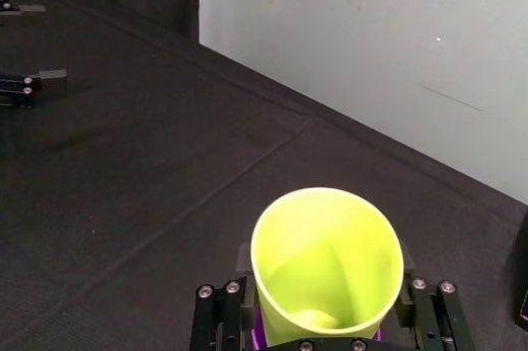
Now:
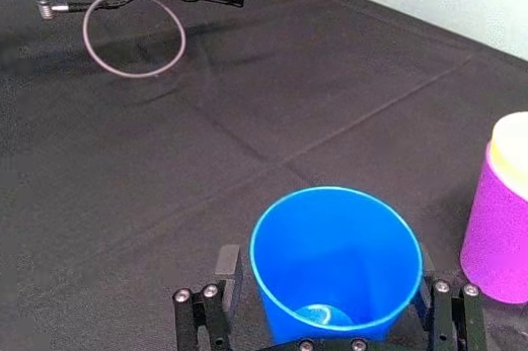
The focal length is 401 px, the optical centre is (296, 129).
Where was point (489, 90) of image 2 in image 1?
[319, 163]
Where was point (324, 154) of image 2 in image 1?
[133, 270]
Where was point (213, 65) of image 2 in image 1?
[19, 155]
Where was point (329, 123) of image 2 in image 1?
[146, 226]
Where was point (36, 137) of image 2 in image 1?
out of view
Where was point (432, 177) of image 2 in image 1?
hidden
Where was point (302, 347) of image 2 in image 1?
on the gripper
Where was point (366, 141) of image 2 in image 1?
[183, 245]
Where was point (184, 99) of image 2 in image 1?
out of view
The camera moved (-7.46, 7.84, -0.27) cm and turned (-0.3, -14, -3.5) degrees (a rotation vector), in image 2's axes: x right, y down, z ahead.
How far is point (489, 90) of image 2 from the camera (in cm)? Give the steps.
Match in image 1: (319, 163)
Lens distortion: small
With the camera's turn undone = (319, 163) rotated by (0.3, 14, 3.5) degrees = (418, 167)
Shift in y = 167 - 90 = 77 px
Pixels from centre = 167 - 129 = 38 px
Depth = (focal length * move down - pixels from centre * move ahead) / shift = (401 * 7.84 - 38 * (-0.27)) / 77 = (3143.84 - (-10.26)) / 77 = 3154.1 / 77 = 41.0 cm
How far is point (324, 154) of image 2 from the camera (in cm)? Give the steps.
Match in image 1: (133, 270)
Lens distortion: small
With the camera's turn undone = (133, 270) rotated by (0.3, 14, 3.5) degrees = (231, 252)
Shift in y = 252 - 154 = 98 px
Pixels from centre = 252 - 129 = 123 px
Depth = (focal length * move down - pixels from centre * move ahead) / shift = (401 * 7.84 - 123 * (-0.27)) / 98 = (3143.84 - (-33.21)) / 98 = 3177.05 / 98 = 32.4 cm
